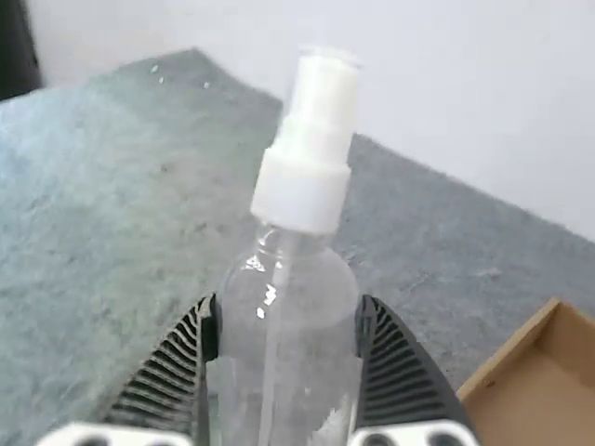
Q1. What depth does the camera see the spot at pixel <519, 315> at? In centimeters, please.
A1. 38.0 cm

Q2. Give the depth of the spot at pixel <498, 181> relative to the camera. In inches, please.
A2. 20.4 in

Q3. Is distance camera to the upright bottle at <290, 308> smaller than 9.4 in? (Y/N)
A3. Y

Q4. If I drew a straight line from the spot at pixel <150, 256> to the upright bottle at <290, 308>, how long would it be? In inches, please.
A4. 11.6 in

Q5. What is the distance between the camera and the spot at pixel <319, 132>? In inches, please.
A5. 4.0 in

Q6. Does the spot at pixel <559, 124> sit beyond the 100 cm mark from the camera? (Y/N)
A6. N

